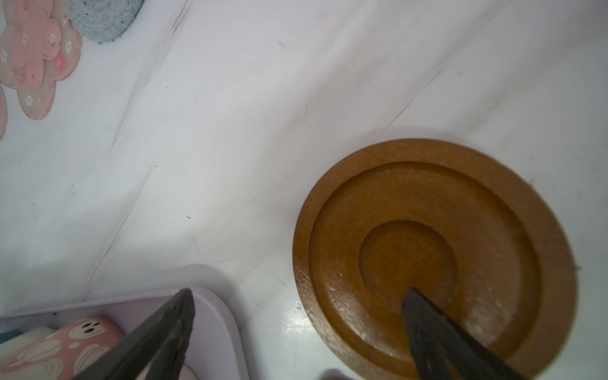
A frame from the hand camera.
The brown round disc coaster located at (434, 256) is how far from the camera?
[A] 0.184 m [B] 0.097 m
B
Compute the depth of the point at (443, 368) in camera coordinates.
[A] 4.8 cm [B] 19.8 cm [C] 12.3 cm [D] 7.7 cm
D
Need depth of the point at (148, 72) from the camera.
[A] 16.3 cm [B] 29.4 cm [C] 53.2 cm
A
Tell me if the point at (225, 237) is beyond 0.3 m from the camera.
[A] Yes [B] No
B
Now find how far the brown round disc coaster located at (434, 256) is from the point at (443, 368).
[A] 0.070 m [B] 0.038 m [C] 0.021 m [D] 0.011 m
B
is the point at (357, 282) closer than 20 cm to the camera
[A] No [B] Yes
B
